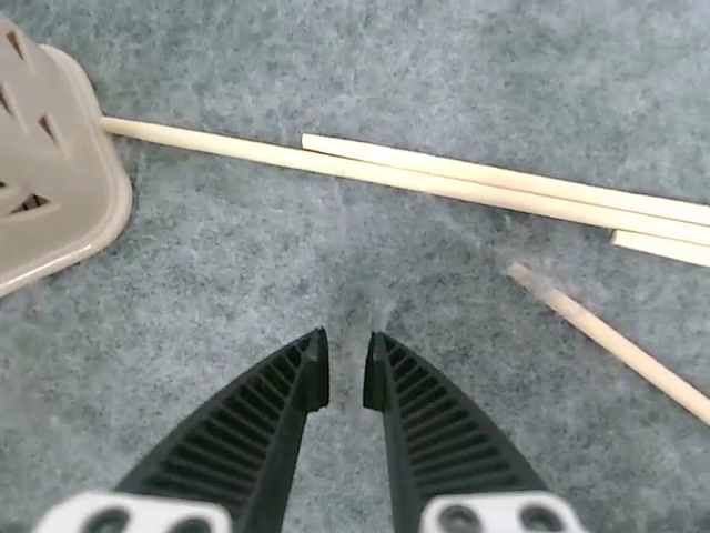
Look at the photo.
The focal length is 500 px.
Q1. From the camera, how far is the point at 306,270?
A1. around 6.0 inches

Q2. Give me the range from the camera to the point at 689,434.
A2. around 5.5 inches

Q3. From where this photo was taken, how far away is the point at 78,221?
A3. around 5.6 inches

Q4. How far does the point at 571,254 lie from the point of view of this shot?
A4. around 5.8 inches

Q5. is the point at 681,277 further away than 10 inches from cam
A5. no

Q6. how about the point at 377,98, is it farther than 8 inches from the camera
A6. no

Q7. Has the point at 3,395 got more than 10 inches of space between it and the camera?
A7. no

